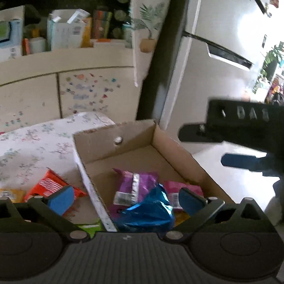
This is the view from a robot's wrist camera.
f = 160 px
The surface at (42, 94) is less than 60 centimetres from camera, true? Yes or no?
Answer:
Yes
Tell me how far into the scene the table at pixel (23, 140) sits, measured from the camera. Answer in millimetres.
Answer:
330 millimetres
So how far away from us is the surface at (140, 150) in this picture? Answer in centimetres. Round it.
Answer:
37 centimetres
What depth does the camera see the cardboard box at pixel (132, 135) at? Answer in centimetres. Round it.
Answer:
35 centimetres
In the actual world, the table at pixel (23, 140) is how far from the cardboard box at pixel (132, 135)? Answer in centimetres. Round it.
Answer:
28 centimetres
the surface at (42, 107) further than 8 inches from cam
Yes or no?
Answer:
Yes
